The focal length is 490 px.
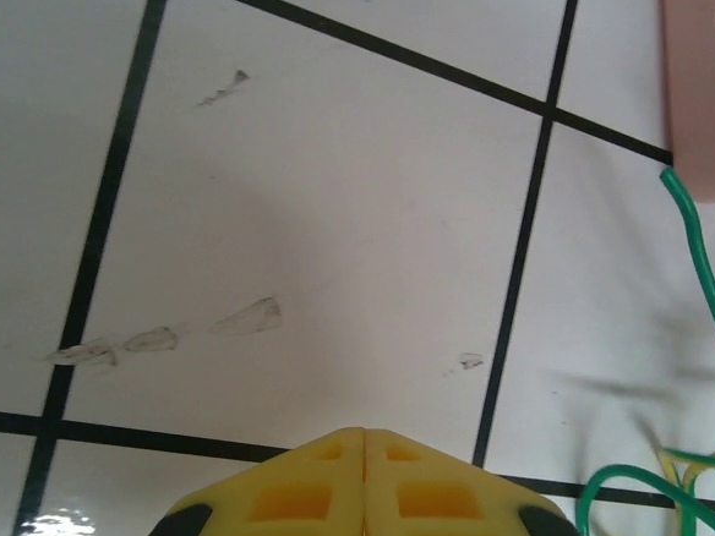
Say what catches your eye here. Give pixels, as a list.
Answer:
- green wire (703, 274)

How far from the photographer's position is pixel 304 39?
11.2 centimetres

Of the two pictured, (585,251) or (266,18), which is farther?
(585,251)

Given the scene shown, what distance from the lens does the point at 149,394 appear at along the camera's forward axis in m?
0.103

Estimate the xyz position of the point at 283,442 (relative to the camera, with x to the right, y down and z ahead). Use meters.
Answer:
(-0.017, 0.040, 0.111)

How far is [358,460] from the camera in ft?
0.251

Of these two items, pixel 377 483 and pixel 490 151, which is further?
pixel 490 151

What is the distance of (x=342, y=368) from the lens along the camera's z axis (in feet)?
0.376

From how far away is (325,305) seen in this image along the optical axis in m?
0.113

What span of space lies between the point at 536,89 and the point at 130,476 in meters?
0.136

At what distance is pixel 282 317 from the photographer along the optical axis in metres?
0.111

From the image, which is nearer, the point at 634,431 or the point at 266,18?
the point at 266,18

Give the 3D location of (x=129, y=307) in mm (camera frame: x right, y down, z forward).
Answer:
(-48, 8, 102)

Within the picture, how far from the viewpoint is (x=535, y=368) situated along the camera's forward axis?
130 millimetres

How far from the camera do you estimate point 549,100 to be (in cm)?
13.1

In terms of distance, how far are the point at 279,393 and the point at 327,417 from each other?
1.3cm

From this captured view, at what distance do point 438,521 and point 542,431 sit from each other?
8.2cm

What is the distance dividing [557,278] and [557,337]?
0.053 feet
